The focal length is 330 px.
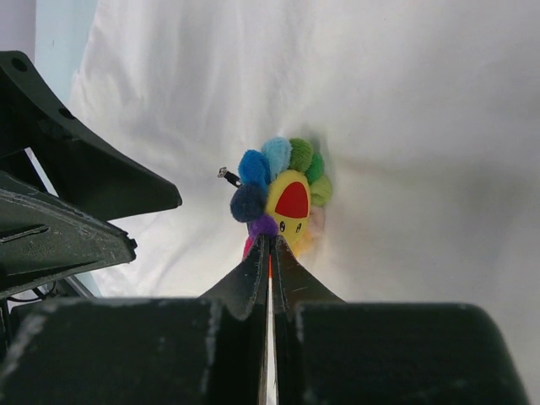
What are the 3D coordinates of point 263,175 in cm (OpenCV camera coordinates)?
(-0.4, -1.3, 14.3)

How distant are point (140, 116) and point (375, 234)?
251mm

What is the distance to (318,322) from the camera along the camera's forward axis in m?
0.03

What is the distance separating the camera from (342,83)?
6.72 inches

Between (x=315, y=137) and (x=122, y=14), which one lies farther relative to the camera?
(x=122, y=14)

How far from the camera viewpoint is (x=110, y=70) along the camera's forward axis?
34.1 centimetres

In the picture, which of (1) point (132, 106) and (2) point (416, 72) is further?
(1) point (132, 106)

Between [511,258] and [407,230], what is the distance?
0.04 meters

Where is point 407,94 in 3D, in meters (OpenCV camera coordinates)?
(0.061, -0.050, 0.148)

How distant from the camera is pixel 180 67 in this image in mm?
268

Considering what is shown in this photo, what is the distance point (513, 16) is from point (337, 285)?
0.14 meters

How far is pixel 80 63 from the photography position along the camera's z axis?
1.255ft

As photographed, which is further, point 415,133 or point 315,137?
point 315,137

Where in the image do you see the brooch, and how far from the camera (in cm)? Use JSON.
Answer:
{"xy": [283, 198], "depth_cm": 15.4}

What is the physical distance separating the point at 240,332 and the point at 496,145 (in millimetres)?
128

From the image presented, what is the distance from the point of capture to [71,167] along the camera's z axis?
188mm

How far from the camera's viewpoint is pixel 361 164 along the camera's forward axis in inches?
6.47

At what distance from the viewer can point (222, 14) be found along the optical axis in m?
0.23
